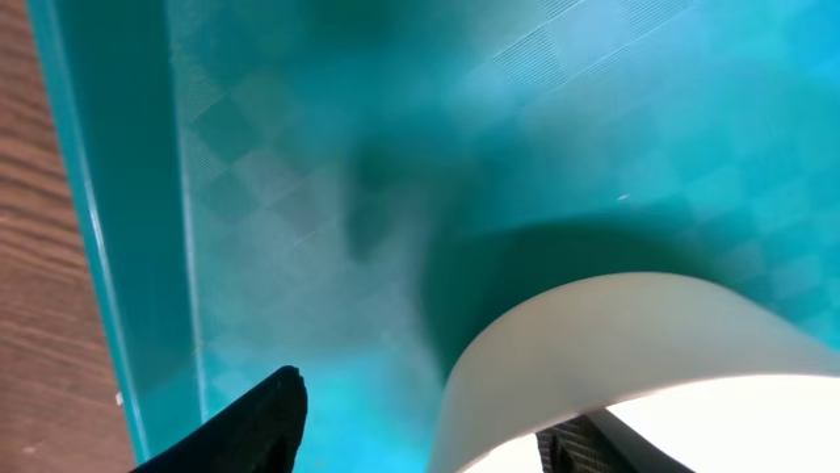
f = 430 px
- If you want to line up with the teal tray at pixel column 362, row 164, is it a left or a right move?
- left
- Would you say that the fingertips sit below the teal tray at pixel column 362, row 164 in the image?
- yes
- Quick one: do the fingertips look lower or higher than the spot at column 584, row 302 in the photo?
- lower
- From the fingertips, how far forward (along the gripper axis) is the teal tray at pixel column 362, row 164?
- about 26 millimetres
